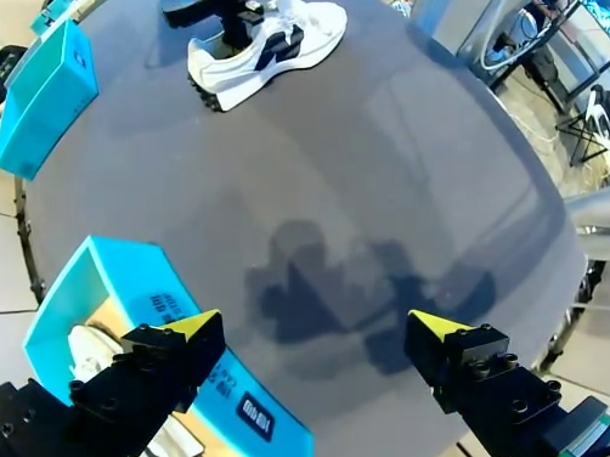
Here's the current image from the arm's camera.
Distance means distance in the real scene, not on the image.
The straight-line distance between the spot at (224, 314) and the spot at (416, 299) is 26.2 cm.
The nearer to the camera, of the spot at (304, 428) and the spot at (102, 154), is the spot at (304, 428).
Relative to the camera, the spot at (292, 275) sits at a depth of 32.8 cm.
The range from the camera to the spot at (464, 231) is 33.0 cm.
